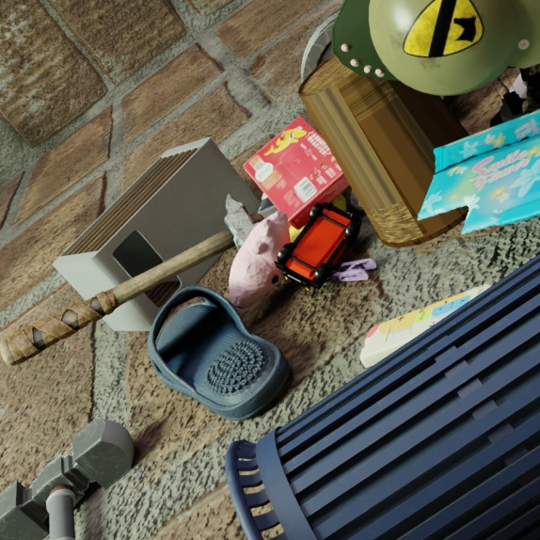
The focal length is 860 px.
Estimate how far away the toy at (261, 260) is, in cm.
87.2
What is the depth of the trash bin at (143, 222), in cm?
109.1
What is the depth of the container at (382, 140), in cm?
81.3
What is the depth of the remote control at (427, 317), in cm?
66.8
